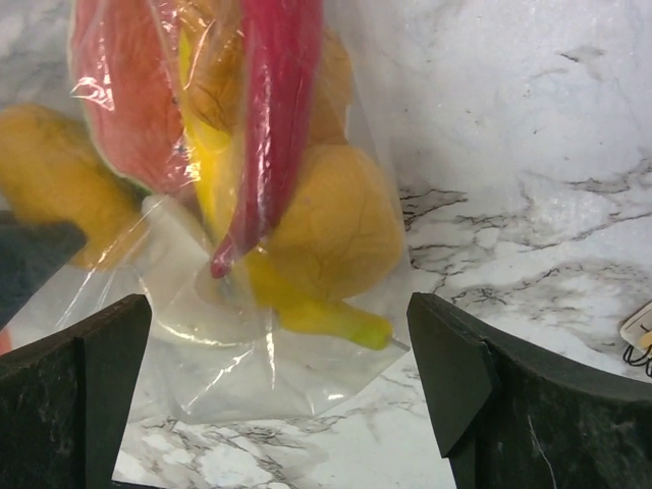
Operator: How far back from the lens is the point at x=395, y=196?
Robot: I'd estimate 20.8 centimeters.
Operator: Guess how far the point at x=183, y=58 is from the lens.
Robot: I'd estimate 16.0 centimeters.
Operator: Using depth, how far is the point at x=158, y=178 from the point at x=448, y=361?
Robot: My estimate is 14.6 centimeters.
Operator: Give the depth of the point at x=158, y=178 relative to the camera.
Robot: That's 19.5 centimeters.
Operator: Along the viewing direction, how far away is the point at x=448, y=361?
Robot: 11.6 centimeters from the camera.
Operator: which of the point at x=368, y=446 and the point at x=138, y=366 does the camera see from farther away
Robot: The point at x=368, y=446 is further.
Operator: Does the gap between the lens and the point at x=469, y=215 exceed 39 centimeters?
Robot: No
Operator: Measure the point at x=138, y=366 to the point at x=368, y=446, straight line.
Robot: The distance is about 17.7 centimeters.
